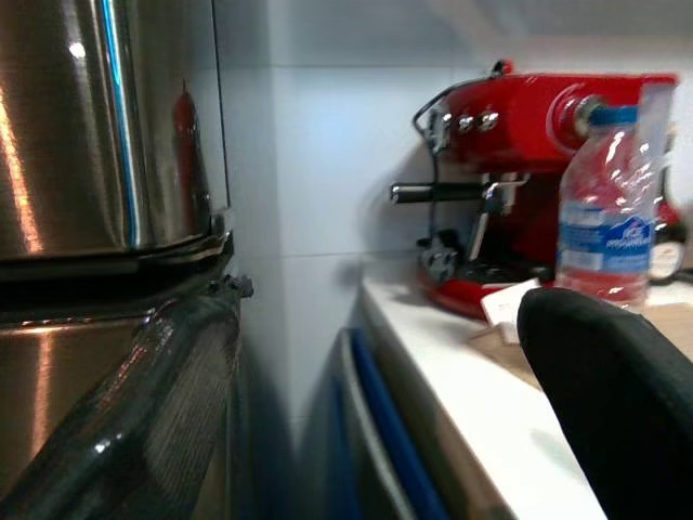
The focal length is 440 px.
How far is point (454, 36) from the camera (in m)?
0.674
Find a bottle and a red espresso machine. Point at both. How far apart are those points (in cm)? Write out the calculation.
Bottle: at (607, 183), depth ~ 30.7 cm
Red espresso machine: at (509, 129), depth ~ 47.2 cm
Difference in the image plane ~ 8.8 cm
Depth difference = 47.2 - 30.7 = 16.5 cm
Straight-line distance = sqrt(difference in the image plane**2 + depth difference**2) = sqrt(8.8**2 + 16.5**2) = 18.7 cm
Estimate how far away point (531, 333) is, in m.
0.097
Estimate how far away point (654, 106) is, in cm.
49.4
